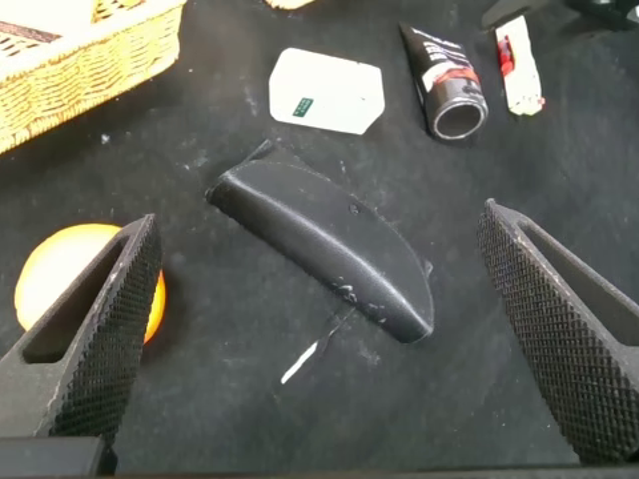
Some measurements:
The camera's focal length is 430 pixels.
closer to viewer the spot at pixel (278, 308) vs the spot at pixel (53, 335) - The spot at pixel (53, 335)
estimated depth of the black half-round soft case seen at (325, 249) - 283 mm
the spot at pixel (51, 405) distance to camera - 64 mm
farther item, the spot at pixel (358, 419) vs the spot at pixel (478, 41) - The spot at pixel (478, 41)
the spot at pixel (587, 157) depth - 483 mm
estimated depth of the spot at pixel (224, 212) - 293 mm
